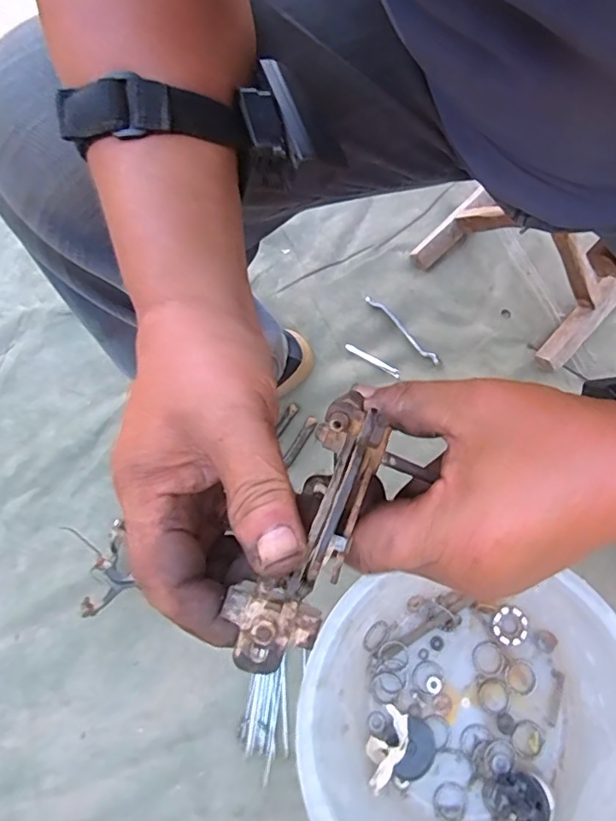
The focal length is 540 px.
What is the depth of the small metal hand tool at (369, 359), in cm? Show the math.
Edge pixels: (345, 345), (400, 376)
Actual size parallel to the image plane ≈ 8.8 cm
Size in the image = √((400 − 345)² + (376 − 345)²) = 63 px
Distance from the camera = focal length × actual size ÷ size in the image = 540 × 8.8 ÷ 63 = 75.4 cm
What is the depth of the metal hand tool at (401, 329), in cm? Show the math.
Edge pixels: (367, 296), (440, 366)
Actual size parallel to the image plane ≈ 14.3 cm
Size in the image = √((440 − 367)² + (366 − 296)²) = 101 px
Distance from the camera = focal length × actual size ÷ size in the image = 540 × 14.3 ÷ 101 = 76.5 cm
